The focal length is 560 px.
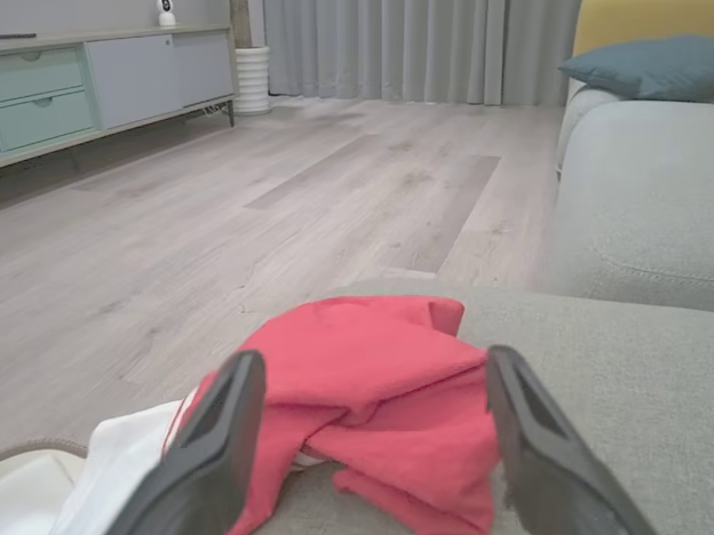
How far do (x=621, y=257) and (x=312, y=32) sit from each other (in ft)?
12.143

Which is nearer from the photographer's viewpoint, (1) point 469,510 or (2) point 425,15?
(1) point 469,510

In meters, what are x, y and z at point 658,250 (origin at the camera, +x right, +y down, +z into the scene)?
(0.337, -0.019, 0.617)

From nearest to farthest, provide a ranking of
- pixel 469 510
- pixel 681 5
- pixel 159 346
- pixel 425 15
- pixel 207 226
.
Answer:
pixel 469 510 < pixel 159 346 < pixel 207 226 < pixel 681 5 < pixel 425 15

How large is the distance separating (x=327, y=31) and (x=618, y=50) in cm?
256.9

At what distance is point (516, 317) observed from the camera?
438 mm

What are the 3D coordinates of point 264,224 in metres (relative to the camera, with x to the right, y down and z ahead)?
(-0.277, -0.127, 1.718)

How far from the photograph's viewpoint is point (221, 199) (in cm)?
193.8

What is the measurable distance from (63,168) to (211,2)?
154.2 centimetres

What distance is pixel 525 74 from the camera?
11.730 feet

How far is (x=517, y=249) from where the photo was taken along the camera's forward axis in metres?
1.504

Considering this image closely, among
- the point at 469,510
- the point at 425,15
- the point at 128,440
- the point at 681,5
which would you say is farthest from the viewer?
the point at 425,15

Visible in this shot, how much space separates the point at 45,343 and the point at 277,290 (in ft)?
1.607

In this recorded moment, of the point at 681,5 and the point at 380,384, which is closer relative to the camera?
the point at 380,384

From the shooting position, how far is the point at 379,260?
145.8 cm

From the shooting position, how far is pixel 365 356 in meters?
0.291

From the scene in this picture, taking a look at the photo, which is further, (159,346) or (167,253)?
(167,253)

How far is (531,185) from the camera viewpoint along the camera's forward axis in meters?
2.046

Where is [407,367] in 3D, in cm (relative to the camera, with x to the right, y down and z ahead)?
(2.5, 4.9, 26.9)

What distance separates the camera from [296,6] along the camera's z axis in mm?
3893

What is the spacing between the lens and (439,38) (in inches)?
143.37

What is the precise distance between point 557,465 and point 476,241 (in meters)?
1.514

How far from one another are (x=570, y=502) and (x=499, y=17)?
3.829 metres
